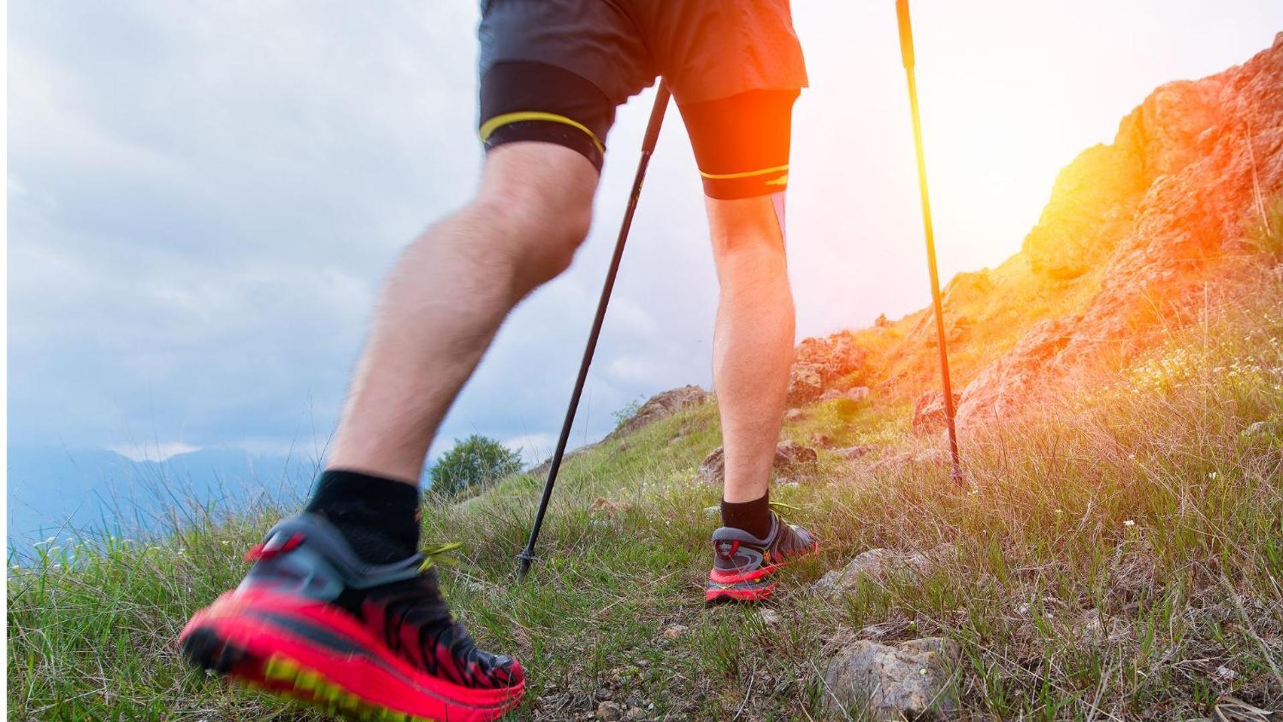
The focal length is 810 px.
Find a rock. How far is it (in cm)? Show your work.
Position in the image: (879, 568)
Edge pixels: (811, 586), (956, 548)
Size in the image = √((956 − 811)² + (586 − 548)²) = 150 px
Actual size ≈ 19.1 cm
Depth = focal length × actual size ÷ size in the image = 810 × 19.1 ÷ 150 = 103.1 cm
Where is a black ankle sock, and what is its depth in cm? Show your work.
Position in the image: (370, 513)
Edge pixels: (317, 481), (417, 544)
Size in the image = √((417 − 317)² + (544 − 481)²) = 118 px
Actual size ≈ 9.9 cm
Depth = focal length × actual size ÷ size in the image = 810 × 9.9 ÷ 118 = 68.0 cm
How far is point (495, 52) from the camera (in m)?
0.82
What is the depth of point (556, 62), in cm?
81.9
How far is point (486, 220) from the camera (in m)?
0.74
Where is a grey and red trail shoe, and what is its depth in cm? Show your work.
Position in the image: (753, 561)
Edge pixels: (705, 591), (807, 531)
Size in the image = √((807 − 705)² + (591 − 531)²) = 118 px
Actual size ≈ 16.6 cm
Depth = focal length × actual size ÷ size in the image = 810 × 16.6 ÷ 118 = 113.9 cm
